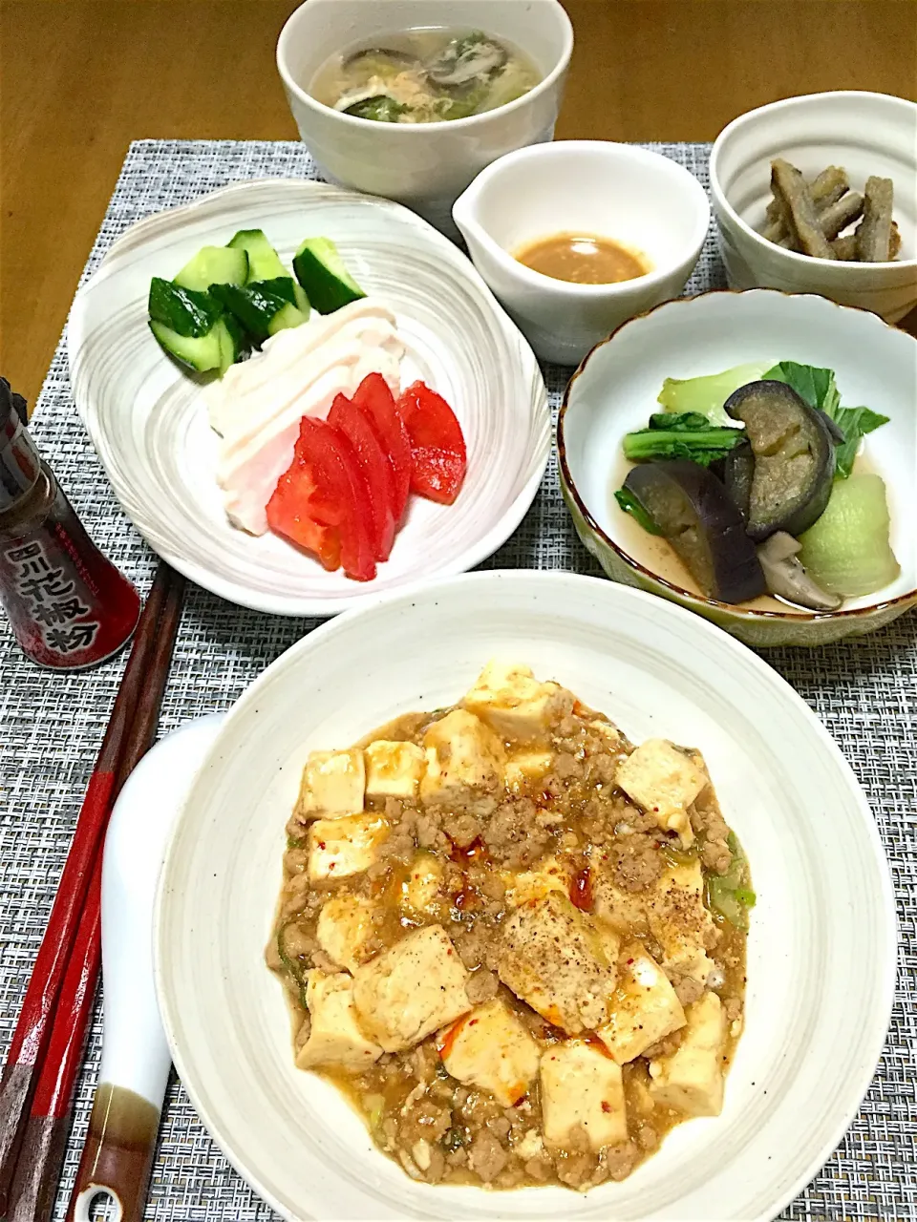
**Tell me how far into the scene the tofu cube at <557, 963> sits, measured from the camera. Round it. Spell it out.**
Thirty-seven centimetres

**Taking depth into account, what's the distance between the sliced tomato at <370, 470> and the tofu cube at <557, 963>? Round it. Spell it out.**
Nineteen centimetres

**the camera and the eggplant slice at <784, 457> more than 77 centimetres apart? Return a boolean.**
False

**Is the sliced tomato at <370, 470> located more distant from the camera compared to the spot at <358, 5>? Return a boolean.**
False

